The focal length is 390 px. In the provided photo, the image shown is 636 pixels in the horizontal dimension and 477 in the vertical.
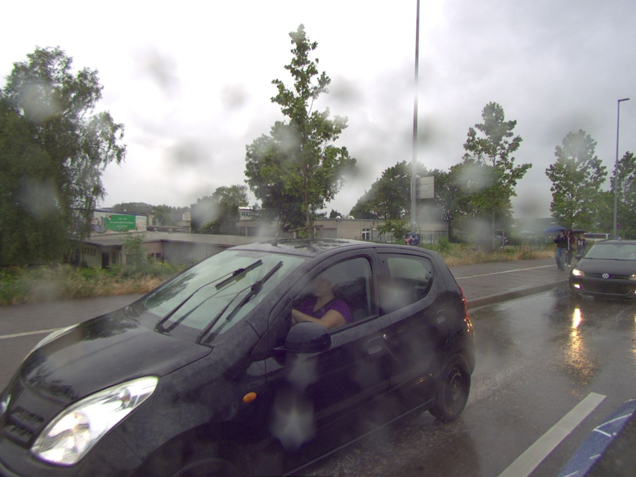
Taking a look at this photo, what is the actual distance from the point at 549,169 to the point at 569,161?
1.33 metres

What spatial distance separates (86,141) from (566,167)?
116ft

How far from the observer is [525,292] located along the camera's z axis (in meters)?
10.7

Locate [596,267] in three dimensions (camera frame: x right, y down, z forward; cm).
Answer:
(651, 65, 981)

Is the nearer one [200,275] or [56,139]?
[200,275]

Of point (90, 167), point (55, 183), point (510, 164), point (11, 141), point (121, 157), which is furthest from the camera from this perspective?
point (121, 157)

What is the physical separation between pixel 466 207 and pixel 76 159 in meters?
62.0

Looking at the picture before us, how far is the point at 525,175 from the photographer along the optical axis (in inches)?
829

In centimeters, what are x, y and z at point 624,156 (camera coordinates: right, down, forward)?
(2781, -723, 3812)

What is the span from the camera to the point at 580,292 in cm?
986

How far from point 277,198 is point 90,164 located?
17867mm

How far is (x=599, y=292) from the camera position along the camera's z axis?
9764mm

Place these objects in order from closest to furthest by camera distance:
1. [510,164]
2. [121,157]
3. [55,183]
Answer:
[510,164] → [55,183] → [121,157]

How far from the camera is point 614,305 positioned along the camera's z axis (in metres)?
9.24

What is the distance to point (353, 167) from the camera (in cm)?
1212

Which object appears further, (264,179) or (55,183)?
(55,183)

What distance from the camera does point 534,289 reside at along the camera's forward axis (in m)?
11.2

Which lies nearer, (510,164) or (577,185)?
(510,164)

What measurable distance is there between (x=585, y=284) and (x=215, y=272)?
396 inches

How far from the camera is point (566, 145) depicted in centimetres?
3025

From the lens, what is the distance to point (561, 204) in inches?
1171

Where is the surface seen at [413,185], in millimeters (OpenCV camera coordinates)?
(3554, -1935, 15192)

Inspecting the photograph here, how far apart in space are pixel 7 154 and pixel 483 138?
97.7ft
